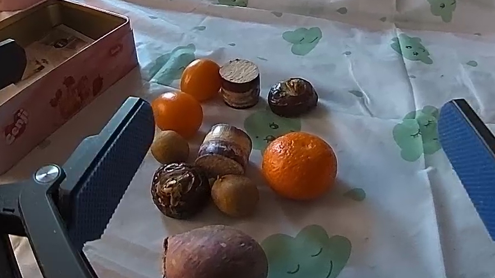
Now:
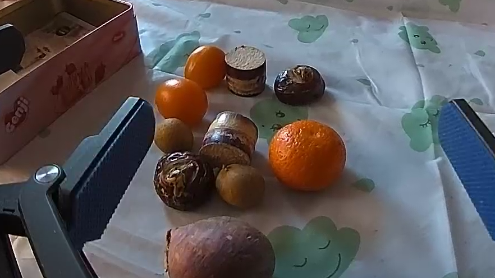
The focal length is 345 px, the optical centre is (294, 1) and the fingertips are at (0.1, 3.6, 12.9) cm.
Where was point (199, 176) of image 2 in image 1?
[195, 186]
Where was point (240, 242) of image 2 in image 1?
[234, 249]
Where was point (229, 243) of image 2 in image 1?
[223, 250]
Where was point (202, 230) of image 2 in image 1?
[197, 238]
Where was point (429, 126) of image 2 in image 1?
[419, 137]
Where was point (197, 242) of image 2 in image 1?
[193, 249]
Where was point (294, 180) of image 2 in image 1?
[287, 189]
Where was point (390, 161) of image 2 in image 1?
[381, 170]
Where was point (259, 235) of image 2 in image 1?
[252, 243]
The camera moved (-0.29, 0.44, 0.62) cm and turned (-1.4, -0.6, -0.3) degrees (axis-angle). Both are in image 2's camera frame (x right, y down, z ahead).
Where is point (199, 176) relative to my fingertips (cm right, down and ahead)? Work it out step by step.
Same point in image 1: (195, 186)
Lens distortion: too large to triangulate
Depth ≈ 17.1 cm
Right of the camera ≈ -5.4 cm
Down from the camera ≈ 9.8 cm
Offset = (right, down, depth) - fingertips = (-5.4, 9.8, 17.1) - (0.1, 3.6, 12.9) = (-5.5, 6.2, 4.2) cm
Would the fingertips close on that exact spot? no
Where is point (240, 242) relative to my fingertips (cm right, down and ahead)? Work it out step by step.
Same point in image 1: (234, 249)
Lens distortion: too large to triangulate
Depth ≈ 11.4 cm
Right of the camera ≈ -2.2 cm
Down from the camera ≈ 9.8 cm
Offset = (right, down, depth) - fingertips = (-2.2, 9.8, 11.4) - (0.1, 3.6, 12.9) = (-2.3, 6.2, -1.5) cm
Would the fingertips close on that exact spot? no
